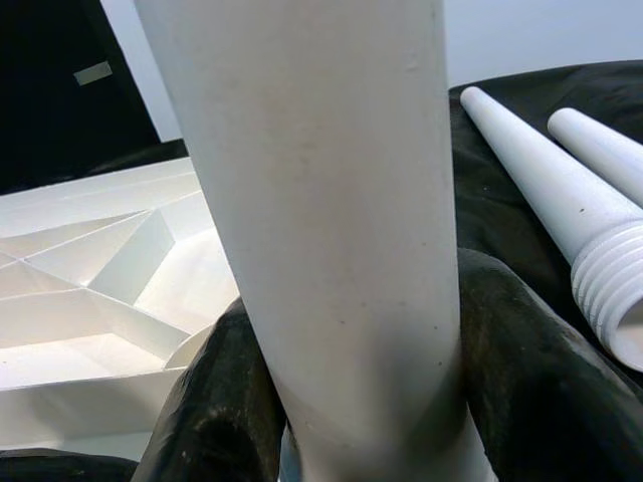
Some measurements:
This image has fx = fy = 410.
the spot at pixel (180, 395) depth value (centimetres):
6.0
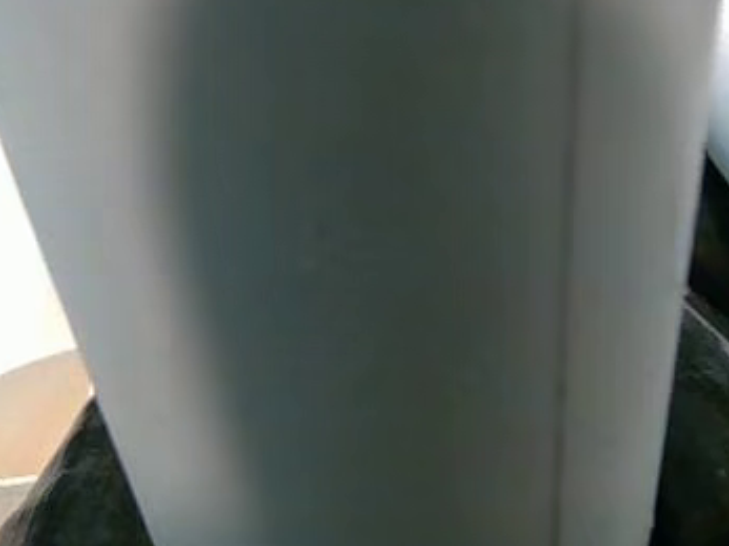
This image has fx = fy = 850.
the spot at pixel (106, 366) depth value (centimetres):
5.4
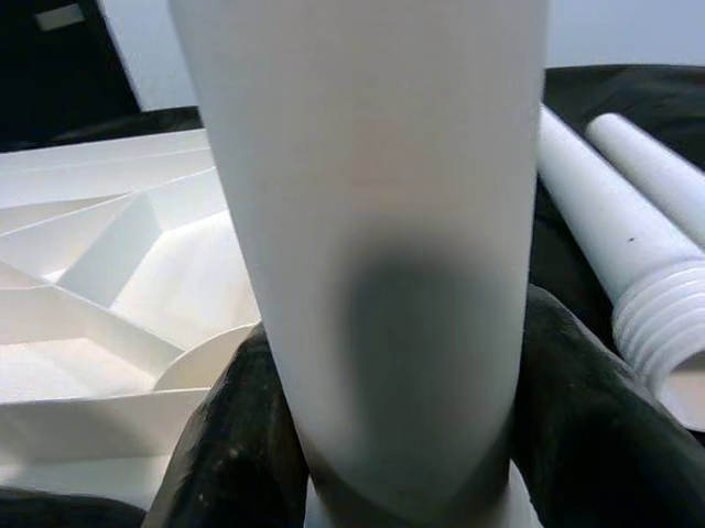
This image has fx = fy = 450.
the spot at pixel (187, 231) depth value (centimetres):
25.5
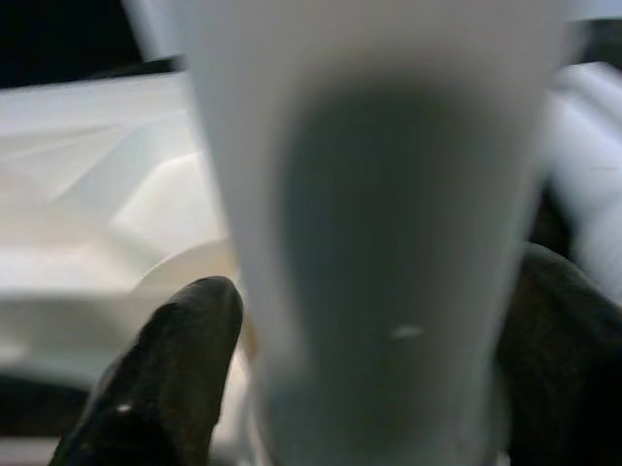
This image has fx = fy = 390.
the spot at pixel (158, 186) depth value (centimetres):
24.2
